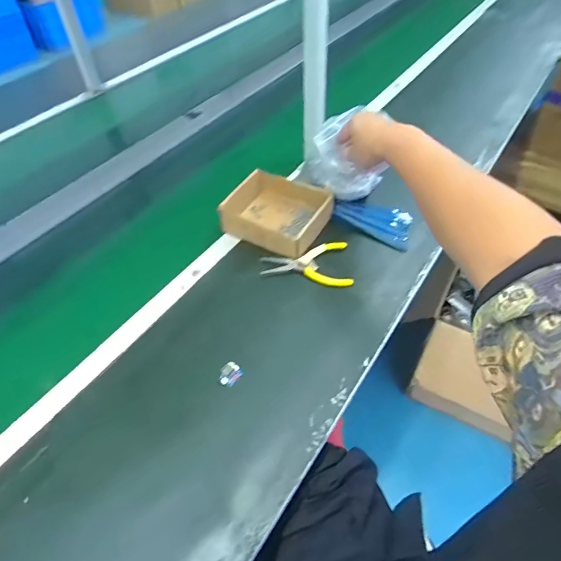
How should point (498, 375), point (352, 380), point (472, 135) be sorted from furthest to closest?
point (472, 135)
point (352, 380)
point (498, 375)

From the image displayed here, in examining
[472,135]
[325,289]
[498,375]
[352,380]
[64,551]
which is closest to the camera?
[498,375]

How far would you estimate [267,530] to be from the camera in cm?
44.0

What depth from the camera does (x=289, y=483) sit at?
1.540ft

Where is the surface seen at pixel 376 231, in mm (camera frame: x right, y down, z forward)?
(176, -89, 743)

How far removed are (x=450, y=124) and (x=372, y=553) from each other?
128.1 centimetres

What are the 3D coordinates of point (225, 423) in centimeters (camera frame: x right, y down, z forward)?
(-7.0, 18.1, 51.4)

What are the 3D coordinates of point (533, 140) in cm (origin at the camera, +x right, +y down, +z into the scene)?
(93.5, -51.7, 149.6)

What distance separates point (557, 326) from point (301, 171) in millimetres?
594

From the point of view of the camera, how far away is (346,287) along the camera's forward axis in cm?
65.9

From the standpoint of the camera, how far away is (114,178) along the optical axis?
107.5cm

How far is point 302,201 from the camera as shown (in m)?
0.77

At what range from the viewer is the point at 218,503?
45.7cm

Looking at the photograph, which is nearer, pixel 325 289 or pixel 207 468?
pixel 207 468

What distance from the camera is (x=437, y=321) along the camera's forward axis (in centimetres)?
99.9

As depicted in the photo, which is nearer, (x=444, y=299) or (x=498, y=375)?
(x=498, y=375)

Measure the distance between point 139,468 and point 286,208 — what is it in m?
0.50

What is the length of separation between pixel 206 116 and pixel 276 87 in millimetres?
222

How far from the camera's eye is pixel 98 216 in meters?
0.79

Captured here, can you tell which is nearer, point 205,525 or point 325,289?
point 205,525

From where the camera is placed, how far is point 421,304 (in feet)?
3.60

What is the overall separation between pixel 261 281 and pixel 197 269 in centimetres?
11.9

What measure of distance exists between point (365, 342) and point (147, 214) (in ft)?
1.71
